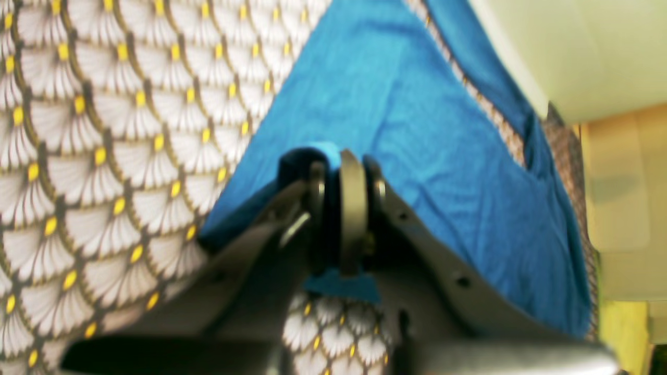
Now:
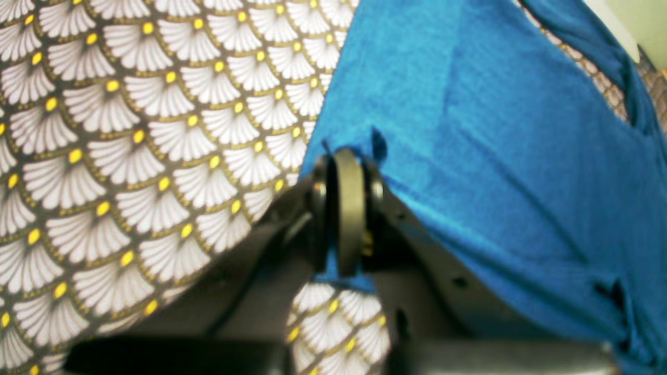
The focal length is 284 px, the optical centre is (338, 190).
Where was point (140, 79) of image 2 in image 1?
[92, 50]
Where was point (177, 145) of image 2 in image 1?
[121, 121]
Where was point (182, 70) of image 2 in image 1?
[137, 49]
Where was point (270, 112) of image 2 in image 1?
[222, 104]
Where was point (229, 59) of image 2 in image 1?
[187, 48]
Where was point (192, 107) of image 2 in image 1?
[141, 85]
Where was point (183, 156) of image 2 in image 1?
[126, 133]
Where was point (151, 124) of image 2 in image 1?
[96, 95]
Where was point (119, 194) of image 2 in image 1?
[51, 161]
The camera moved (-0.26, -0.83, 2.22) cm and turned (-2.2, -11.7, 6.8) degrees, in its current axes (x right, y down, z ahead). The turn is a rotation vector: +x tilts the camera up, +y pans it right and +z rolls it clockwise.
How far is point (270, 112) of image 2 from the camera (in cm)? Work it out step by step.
In image 1: (222, 104)
Lens distortion: small
Without the rotation = (222, 104) rotated by (2.2, 11.7, -6.8) degrees = (275, 108)
Shift in x = 275 − 270 = 5 px, too small to triangulate
Estimated depth ≈ 18.2 cm
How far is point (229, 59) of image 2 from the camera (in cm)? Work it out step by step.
In image 1: (187, 48)
Lens distortion: small
Without the rotation = (187, 48) rotated by (2.2, 11.7, -6.8) degrees = (238, 62)
Shift in x = 238 − 229 = 9 px, too small to triangulate
Estimated depth ≈ 17.7 cm
